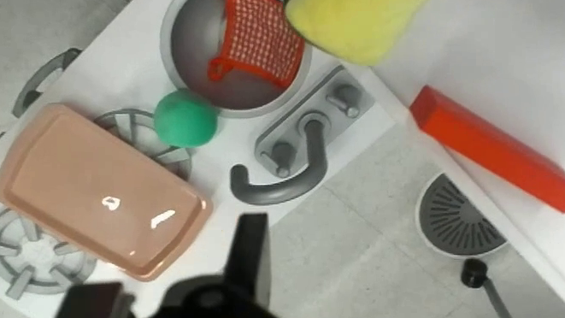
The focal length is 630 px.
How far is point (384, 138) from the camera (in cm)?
119.9
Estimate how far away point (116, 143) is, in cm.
68.4
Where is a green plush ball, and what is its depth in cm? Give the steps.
Position in the image: (184, 111)
Edge pixels: (155, 118), (216, 118)
Apparent size = 216 - 155 = 61 px
Physical size ≈ 6.5 cm
Depth = focal length × physical size / apparent size = 630 × 6.5 / 61 = 67.1 cm
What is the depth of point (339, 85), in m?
0.681
